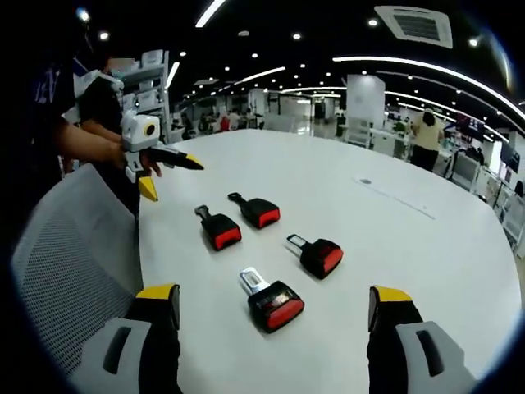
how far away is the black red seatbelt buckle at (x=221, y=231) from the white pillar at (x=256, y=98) approx. 6.510 m
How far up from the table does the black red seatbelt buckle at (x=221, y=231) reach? approx. 0.033 m
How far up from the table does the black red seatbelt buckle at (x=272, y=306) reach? approx. 0.032 m
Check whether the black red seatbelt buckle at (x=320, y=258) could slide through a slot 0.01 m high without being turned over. no
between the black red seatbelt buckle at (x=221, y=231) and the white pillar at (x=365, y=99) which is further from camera the white pillar
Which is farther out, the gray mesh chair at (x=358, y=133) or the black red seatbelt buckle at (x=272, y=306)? the gray mesh chair
